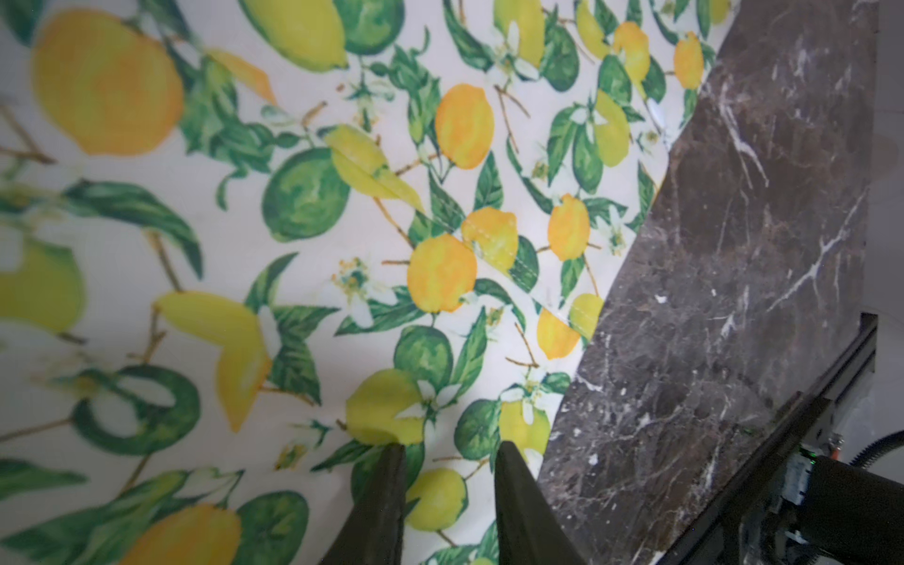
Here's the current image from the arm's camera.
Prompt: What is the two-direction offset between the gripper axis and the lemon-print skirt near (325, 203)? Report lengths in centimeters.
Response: left 3.1 / up 6.9

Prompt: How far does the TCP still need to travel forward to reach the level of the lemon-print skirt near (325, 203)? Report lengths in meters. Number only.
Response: 0.017

